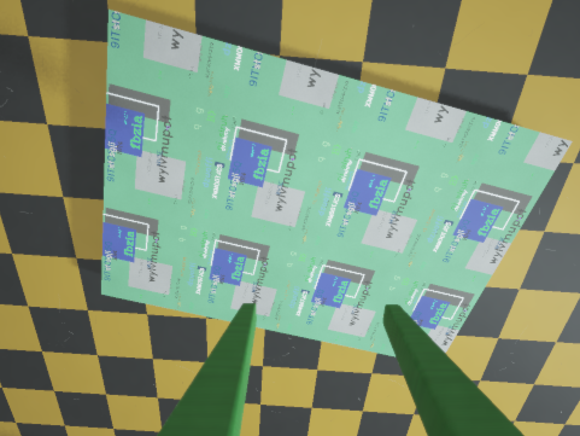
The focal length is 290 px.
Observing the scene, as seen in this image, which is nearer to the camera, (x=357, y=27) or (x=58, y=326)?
(x=357, y=27)

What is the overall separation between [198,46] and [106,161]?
75 millimetres

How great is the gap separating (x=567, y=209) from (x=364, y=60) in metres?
0.15

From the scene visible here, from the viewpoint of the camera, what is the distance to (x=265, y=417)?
0.818 feet

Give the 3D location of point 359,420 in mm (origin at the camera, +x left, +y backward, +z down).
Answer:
(-60, -250, 173)

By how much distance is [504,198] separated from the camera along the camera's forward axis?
15.8cm

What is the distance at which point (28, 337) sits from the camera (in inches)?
8.61

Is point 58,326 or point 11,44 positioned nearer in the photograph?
point 11,44

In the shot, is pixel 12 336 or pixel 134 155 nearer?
pixel 134 155

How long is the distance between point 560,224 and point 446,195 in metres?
0.09

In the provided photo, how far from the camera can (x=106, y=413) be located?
24.9cm

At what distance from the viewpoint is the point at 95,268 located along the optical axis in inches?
7.73

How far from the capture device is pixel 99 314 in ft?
0.69

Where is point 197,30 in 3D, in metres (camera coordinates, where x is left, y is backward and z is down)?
(0.047, -0.146, -0.094)

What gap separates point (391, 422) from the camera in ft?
0.82

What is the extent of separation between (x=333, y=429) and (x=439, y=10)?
308mm

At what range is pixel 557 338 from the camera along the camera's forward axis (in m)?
0.22
